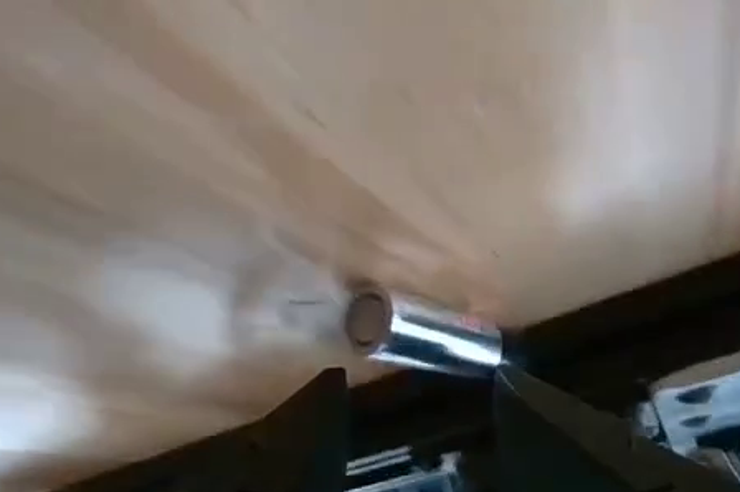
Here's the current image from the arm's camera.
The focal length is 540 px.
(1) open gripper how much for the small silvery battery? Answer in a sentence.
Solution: That'd be about 0.6 inches.
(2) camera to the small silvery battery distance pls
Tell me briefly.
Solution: 4.5 inches from the camera.
